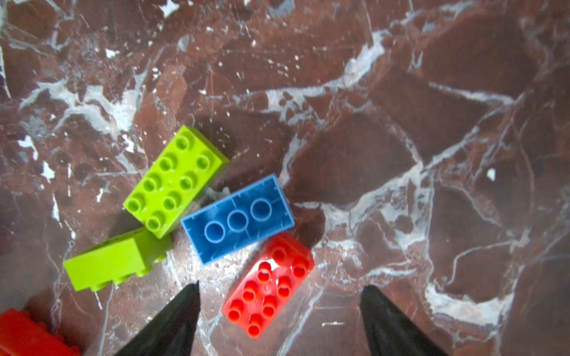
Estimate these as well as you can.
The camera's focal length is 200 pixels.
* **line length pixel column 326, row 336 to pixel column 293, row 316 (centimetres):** 2.9
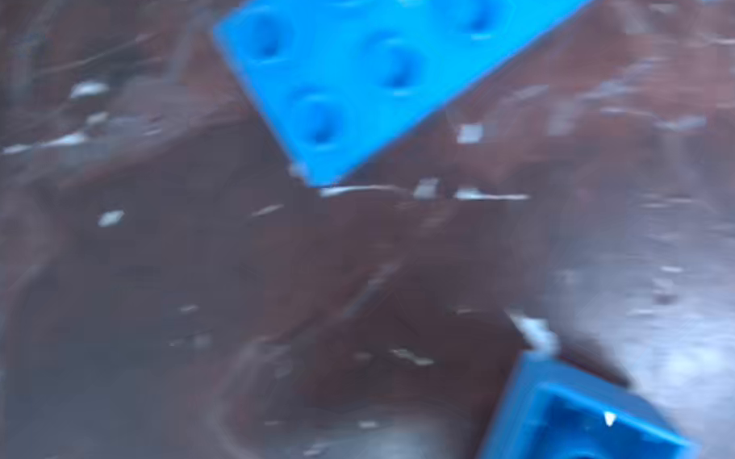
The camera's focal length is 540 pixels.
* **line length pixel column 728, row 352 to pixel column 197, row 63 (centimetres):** 13.2
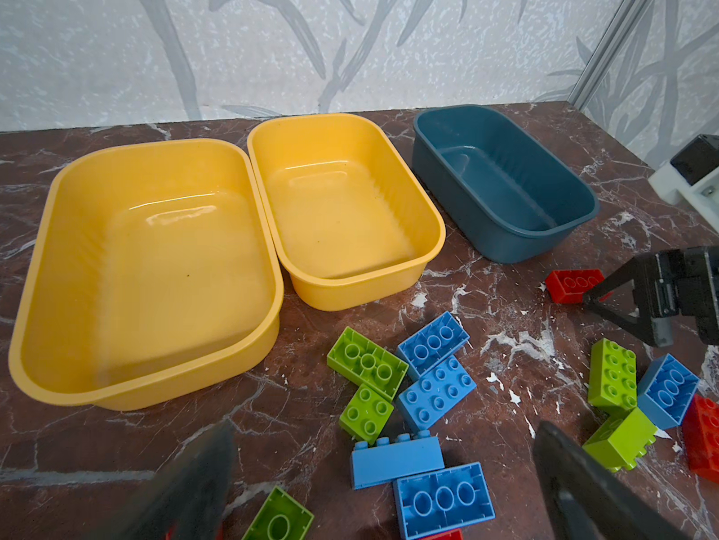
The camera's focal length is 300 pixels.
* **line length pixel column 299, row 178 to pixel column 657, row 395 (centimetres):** 44.6
